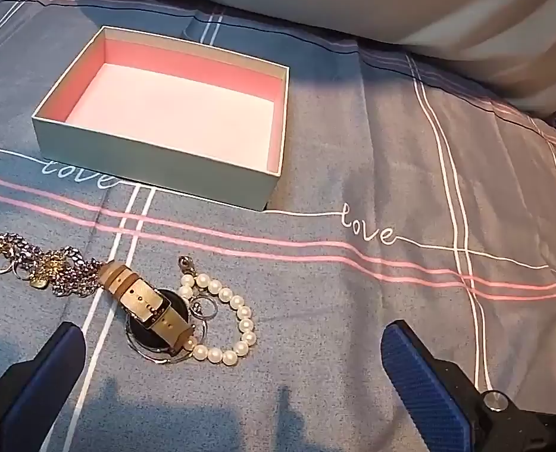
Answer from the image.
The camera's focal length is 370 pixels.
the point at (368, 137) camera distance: 0.385 metres
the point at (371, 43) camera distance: 0.512 metres
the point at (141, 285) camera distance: 0.180 metres
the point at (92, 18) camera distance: 0.388 metres
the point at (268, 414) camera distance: 0.212 metres
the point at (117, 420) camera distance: 0.183 metres
